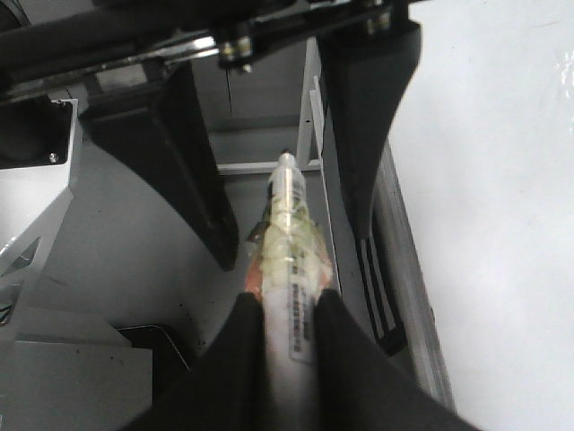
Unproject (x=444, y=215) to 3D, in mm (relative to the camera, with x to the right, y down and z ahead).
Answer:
(100, 6, 287)

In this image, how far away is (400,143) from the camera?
12.94 inches

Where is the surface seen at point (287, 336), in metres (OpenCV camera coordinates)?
(-0.001, 0.029, 0.097)

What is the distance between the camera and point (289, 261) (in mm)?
119

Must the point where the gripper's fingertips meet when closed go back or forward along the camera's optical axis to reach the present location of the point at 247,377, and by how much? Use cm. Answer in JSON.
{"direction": "back", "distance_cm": 4.1}

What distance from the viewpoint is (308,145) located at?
1066 mm

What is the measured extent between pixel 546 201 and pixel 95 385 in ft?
2.118

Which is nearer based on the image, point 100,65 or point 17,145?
point 100,65

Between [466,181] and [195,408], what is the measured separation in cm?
25.1

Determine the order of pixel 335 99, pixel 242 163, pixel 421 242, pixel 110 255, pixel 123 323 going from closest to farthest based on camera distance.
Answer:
pixel 335 99 → pixel 421 242 → pixel 123 323 → pixel 110 255 → pixel 242 163

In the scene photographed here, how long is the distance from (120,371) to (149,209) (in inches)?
21.92

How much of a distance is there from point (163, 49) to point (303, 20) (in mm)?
38

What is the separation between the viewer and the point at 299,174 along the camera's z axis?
16.1cm

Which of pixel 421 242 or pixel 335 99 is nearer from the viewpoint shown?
pixel 335 99

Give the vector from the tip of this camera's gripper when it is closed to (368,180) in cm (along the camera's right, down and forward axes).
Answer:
(2.3, -4.0, 1.7)

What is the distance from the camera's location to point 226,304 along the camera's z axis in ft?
3.522

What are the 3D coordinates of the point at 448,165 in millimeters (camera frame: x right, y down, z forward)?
(105, -27, 292)

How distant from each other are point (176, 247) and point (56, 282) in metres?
0.298

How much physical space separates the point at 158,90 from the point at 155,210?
1.139m

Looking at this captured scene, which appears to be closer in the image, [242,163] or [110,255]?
[110,255]

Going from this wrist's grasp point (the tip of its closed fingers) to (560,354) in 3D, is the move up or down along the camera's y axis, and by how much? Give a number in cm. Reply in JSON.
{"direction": "down", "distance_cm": 4.1}

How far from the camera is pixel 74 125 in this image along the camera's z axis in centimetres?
45.9

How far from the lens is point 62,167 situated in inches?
17.38

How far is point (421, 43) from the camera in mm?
109

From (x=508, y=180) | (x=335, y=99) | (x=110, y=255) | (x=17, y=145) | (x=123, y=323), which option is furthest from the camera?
(x=110, y=255)

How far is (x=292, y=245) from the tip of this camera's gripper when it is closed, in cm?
2.2

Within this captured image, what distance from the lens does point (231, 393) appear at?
0.231 feet
